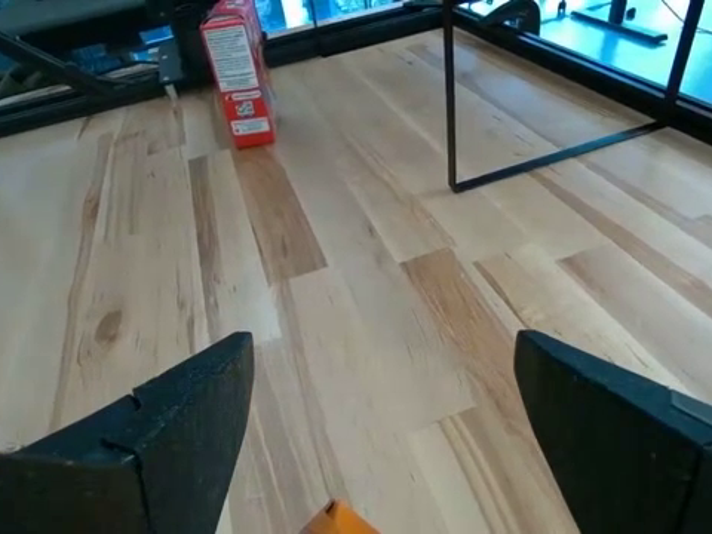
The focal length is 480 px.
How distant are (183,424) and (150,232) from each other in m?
0.368

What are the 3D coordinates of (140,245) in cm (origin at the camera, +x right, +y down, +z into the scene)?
(-17.7, -1.8, 39.0)

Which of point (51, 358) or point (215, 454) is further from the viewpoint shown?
point (51, 358)

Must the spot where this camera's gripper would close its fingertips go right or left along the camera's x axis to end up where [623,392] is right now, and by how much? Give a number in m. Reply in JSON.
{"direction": "right", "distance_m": 0.033}

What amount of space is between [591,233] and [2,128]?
0.713 metres

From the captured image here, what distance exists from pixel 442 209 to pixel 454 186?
0.091 feet

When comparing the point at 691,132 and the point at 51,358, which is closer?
the point at 51,358

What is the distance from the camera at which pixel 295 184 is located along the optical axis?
0.428m

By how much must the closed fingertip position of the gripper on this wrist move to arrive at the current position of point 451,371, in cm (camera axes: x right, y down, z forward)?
(4.3, 3.8, 15.0)

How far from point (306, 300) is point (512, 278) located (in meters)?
0.132

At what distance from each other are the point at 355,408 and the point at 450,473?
57 millimetres

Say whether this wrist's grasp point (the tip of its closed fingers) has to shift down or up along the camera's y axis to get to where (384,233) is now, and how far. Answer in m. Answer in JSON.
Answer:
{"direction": "up", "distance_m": 0.043}

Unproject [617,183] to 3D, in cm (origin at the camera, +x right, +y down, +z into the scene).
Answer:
(19.8, -6.4, 36.8)

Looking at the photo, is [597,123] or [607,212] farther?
[597,123]

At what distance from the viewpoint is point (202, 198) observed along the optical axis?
434 millimetres

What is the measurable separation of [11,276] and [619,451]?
0.445 m

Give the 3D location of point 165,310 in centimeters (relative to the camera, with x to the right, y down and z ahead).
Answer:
(-13.1, 3.0, 32.6)

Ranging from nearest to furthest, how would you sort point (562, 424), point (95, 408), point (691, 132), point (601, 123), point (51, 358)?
point (562, 424) → point (95, 408) → point (51, 358) → point (691, 132) → point (601, 123)

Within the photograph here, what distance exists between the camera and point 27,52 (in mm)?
574

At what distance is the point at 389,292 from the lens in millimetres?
311

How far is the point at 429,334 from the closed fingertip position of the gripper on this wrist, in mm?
176

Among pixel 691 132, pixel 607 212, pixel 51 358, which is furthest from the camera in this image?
pixel 691 132

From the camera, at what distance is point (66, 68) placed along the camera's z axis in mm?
601

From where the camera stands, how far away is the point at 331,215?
0.384 m

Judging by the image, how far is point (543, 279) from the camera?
302mm

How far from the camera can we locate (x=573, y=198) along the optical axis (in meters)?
0.361

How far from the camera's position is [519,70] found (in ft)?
1.825
